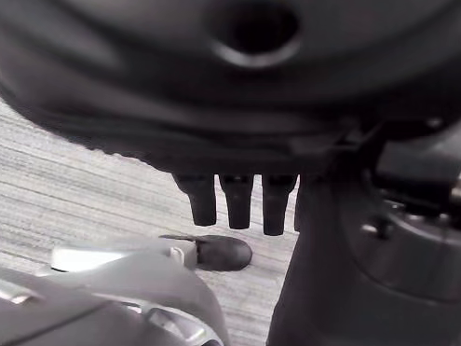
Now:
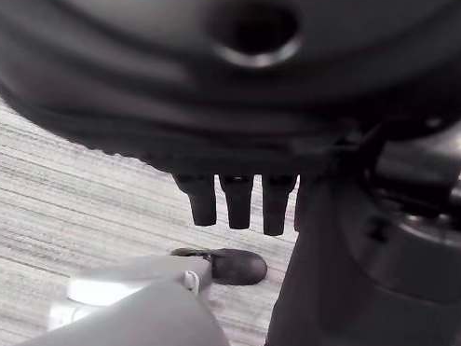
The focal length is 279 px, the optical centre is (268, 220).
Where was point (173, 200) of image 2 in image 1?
moved
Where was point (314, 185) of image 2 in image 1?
on the gripper
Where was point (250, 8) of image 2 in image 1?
on the gripper
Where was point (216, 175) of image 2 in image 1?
on the gripper
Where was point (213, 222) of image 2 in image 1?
on the gripper
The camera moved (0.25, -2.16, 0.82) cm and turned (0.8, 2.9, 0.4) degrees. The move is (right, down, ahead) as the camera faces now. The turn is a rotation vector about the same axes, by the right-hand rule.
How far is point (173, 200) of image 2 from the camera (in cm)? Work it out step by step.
Match in image 1: it moved, so can't triangulate
Depth by eye: about 5.1 cm
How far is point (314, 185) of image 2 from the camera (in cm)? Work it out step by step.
Match in image 1: it moves with the camera, so can't triangulate
Depth by eye: about 14.3 cm
